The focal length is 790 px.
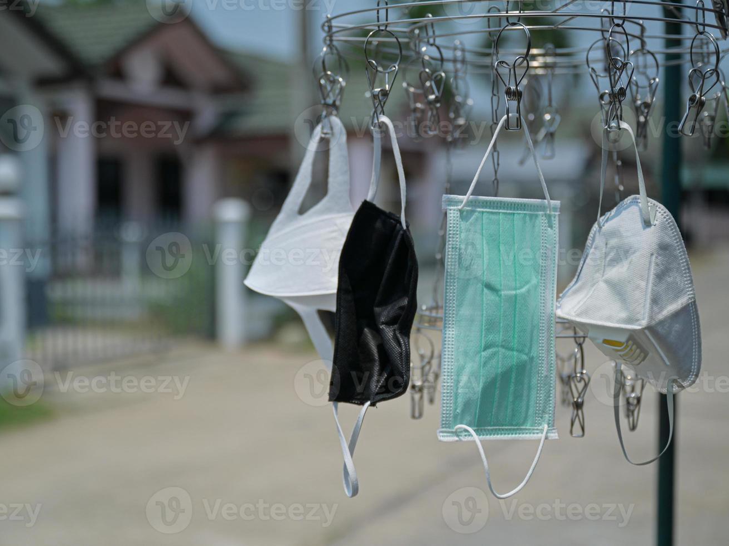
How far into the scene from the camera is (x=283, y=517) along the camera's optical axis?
419 centimetres

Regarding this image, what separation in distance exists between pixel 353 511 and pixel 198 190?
32.8 feet

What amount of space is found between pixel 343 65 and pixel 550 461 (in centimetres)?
353

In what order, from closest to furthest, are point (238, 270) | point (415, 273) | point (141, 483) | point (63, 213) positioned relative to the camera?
point (415, 273)
point (141, 483)
point (238, 270)
point (63, 213)

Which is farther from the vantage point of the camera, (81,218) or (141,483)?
(81,218)

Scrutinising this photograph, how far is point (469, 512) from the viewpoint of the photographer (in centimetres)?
425

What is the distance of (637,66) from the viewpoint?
7.52ft

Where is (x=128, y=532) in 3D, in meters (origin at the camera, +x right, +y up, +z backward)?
(-1.19, -1.31, -3.97)

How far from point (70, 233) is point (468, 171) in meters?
13.6

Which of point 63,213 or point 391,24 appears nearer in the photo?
point 391,24

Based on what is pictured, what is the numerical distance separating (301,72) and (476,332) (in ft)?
24.5

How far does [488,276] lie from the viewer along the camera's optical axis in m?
1.95

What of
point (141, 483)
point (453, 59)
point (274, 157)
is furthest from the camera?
point (274, 157)

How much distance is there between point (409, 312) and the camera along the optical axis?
1.93 m

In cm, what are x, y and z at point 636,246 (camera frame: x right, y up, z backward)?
(64, 6, -186)

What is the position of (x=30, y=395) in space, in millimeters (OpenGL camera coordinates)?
(-2704, -995, -6356)

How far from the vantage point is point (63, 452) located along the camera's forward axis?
5.24 meters

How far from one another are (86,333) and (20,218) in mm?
1419

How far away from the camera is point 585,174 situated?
19.0 metres

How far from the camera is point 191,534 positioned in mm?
3953

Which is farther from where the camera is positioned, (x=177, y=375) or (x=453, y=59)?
(x=177, y=375)

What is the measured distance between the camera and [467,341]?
1.94 m

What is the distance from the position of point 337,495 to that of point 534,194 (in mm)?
14164
